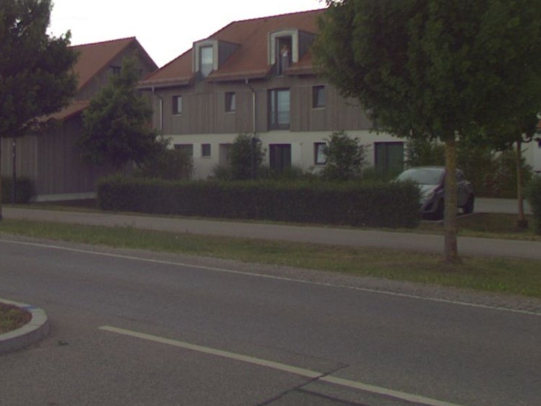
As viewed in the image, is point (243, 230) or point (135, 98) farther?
point (135, 98)

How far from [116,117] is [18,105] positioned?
30.6 feet

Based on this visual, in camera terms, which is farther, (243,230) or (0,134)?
(243,230)

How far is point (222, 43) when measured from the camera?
1741 inches

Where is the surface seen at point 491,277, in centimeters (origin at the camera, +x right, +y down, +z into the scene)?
(323, 106, 1206)

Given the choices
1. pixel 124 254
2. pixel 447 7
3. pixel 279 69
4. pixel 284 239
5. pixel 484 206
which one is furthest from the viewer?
pixel 279 69

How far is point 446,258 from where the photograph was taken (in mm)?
14174

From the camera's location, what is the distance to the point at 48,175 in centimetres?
2773

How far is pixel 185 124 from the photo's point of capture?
137 feet

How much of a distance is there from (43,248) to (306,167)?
2748cm

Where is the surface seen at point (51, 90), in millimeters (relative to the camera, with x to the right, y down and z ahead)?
(-5618, -2795, 17790)

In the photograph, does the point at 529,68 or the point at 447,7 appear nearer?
the point at 447,7

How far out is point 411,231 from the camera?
1928cm

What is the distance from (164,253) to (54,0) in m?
9.66

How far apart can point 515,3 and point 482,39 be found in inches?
42.3

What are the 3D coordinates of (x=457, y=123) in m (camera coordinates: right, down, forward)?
(2.83, -1.24, 12.07)

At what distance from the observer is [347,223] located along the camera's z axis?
20.1 meters

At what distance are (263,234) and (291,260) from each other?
490 cm

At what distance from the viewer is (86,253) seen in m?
11.7

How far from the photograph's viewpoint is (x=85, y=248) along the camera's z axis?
41.6 ft

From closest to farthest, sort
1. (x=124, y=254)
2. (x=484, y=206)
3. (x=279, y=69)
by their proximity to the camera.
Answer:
(x=124, y=254), (x=484, y=206), (x=279, y=69)

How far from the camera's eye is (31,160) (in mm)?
27350

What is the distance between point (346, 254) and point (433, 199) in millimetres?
7660
